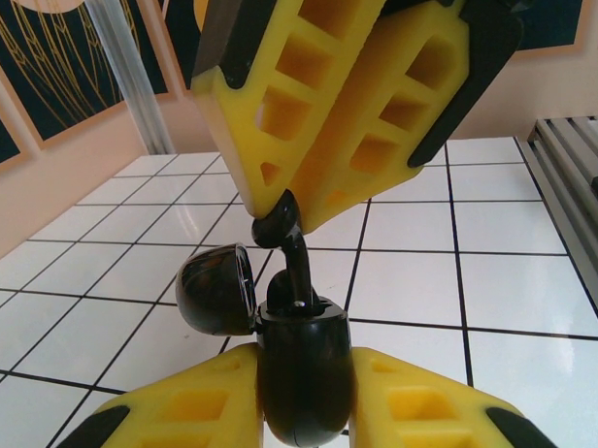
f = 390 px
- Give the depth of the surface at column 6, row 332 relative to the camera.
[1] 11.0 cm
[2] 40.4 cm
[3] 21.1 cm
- 2
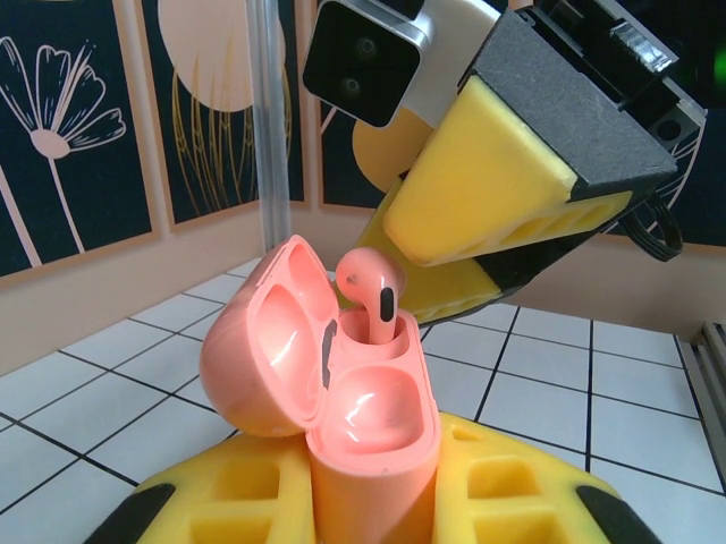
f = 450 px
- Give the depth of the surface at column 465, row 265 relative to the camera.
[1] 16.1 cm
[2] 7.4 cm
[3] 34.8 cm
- 1
